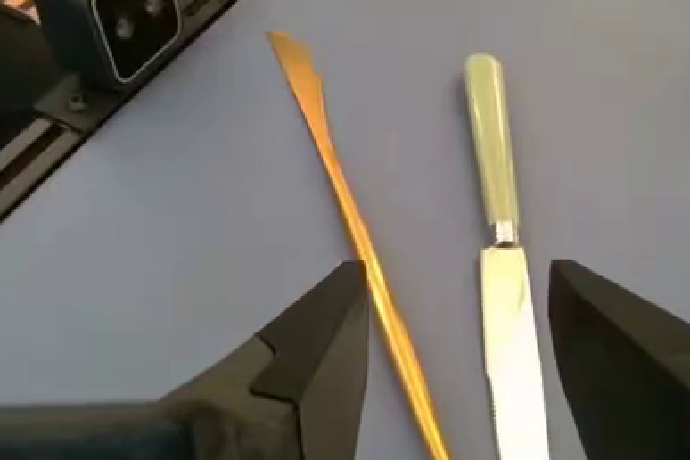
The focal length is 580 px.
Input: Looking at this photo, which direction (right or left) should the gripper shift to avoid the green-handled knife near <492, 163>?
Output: left
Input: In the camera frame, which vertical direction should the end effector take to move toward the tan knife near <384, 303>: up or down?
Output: down
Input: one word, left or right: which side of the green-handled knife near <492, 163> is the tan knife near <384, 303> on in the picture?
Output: left
